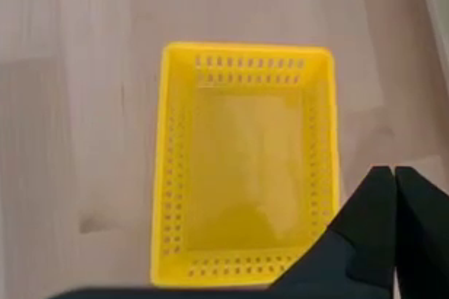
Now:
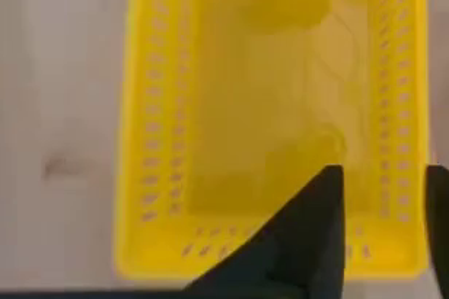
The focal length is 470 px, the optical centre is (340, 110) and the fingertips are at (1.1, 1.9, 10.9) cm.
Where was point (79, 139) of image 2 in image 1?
[105, 204]
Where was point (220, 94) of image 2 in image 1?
[205, 169]
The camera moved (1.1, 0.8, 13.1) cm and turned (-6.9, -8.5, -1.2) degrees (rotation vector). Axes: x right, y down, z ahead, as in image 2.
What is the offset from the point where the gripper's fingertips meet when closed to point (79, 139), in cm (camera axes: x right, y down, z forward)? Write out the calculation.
In image 1: (105, 204)
Lens distortion: small
Corrected for the turn = (105, 204) rotated by (6.9, 8.5, 1.2) degrees = (188, 139)
Parallax in x = 188 - 79 = 109 px
Pixels from centre = 188 - 340 = -152 px
Depth = (focal length * move right - pixels from centre * move ahead) / parallax = (470 * 1.1 - (-152) * 13.1) / 109 = (517 - (-1991.2)) / 109 = 2508.2 / 109 = 23.0 cm
Right of the camera = (x - centre x) * depth / focal length = (79 - 340) * 23.0 / 470 = -12.8 cm
Down from the camera = (y - centre y) * depth / focal length = (139 - 110) * 23.0 / 470 = 1.4 cm
From the fingertips = (right, down, depth) - fingertips = (-12.8, 1.4, 23.0) - (1.1, 1.9, 10.9) = (-13.9, -0.5, 12.1) cm
Between the fingers? no
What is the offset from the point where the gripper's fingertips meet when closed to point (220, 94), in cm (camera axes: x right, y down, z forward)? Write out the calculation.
In image 1: (205, 169)
Lens distortion: small
Corrected for the turn = (205, 169) rotated by (6.9, 8.5, 1.2) degrees = (278, 109)
Parallax in x = 278 - 220 = 58 px
Pixels from centre = 278 - 340 = -62 px
Depth = (focal length * move right - pixels from centre * move ahead) / parallax = (470 * 1.1 - (-62) * 13.1) / 58 = (517 - (-812.2)) / 58 = 1329.2 / 58 = 22.9 cm
Right of the camera = (x - centre x) * depth / focal length = (220 - 340) * 22.9 / 470 = -5.8 cm
Down from the camera = (y - centre y) * depth / focal length = (94 - 110) * 22.9 / 470 = -0.8 cm
From the fingertips = (right, down, depth) - fingertips = (-5.8, -0.8, 22.9) - (1.1, 1.9, 10.9) = (-6.9, -2.7, 12.0) cm
Between the fingers? no
